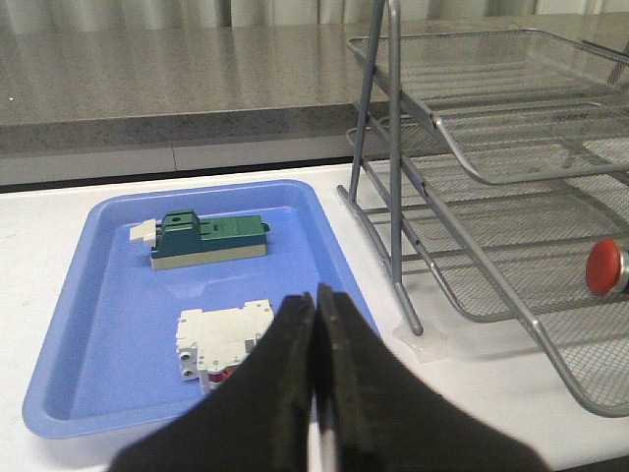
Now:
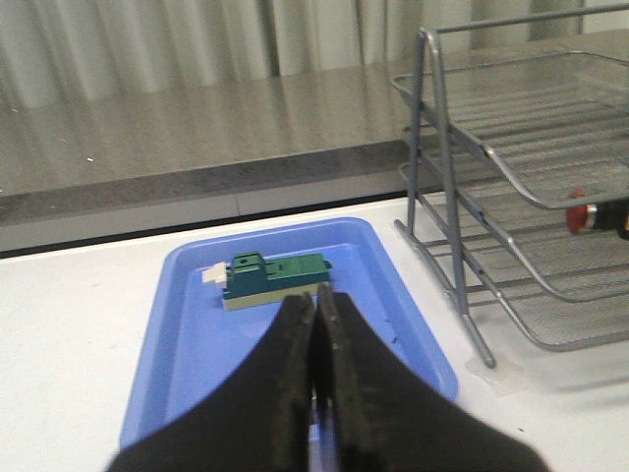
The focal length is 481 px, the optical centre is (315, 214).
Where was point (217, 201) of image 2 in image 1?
[153, 153]
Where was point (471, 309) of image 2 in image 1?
[404, 277]
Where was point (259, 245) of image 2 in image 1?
[195, 203]
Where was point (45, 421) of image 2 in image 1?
out of view
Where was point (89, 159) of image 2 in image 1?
[11, 99]
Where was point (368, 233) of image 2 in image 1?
[309, 197]
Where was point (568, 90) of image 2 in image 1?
[516, 67]
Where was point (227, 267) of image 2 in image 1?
[157, 225]
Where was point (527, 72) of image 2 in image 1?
[479, 44]
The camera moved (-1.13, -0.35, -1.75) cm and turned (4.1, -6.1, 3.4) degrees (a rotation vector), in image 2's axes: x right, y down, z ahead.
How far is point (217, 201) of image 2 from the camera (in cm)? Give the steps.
Same point in image 1: (153, 153)
Lens distortion: small
Without the rotation = (153, 153) rotated by (-4.1, 6.1, -3.4) degrees = (207, 197)
Shift in x = 207 − 217 = -10 px
Pixels from centre = 207 − 315 = -108 px
Depth = (focal length × move right − pixels from centre × move ahead) ÷ shift = (481 × (-1.13) − (-108) × (-1.75)) ÷ (-10) = (-543.53 − 189) ÷ (-10) = -732.53 ÷ (-10) = 73.3 cm
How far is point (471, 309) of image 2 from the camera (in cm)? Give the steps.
Same point in image 1: (404, 277)
Lens distortion: small
Without the rotation = (404, 277) rotated by (-4.1, 6.1, -3.4) degrees = (464, 307)
Shift in x = 464 − 471 = -7 px, too small to triangulate
Estimated depth ≈ 50.2 cm
